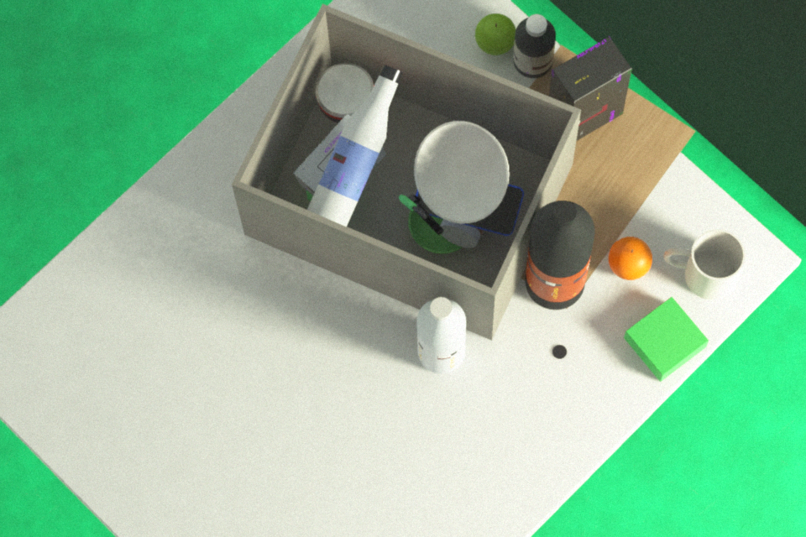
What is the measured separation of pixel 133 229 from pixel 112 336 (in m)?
0.166

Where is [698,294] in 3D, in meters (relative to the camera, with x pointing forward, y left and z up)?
(3.394, -0.431, -0.037)

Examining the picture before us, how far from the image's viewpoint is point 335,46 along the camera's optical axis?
342.3cm

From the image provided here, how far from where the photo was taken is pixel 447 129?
10.773ft

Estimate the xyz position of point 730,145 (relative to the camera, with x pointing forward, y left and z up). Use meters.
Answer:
(4.192, -0.590, 0.222)

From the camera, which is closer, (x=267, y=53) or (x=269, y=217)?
(x=269, y=217)

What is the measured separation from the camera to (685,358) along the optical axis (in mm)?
3339

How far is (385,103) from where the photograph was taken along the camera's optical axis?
325.3 centimetres

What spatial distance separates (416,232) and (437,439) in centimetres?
31.1

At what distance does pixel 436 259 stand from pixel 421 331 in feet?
0.723

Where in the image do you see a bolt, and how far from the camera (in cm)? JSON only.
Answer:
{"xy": [429, 218], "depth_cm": 329.4}

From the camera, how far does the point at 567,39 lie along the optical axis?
4324 mm

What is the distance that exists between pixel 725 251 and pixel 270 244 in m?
0.668

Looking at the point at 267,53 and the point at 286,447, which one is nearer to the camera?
the point at 286,447

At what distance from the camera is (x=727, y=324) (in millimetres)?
3389

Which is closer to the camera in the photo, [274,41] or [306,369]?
[306,369]

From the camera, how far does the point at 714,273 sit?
11.183ft

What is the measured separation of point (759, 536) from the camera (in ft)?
13.229

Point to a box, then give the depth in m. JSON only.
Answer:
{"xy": [593, 85], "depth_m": 3.316}
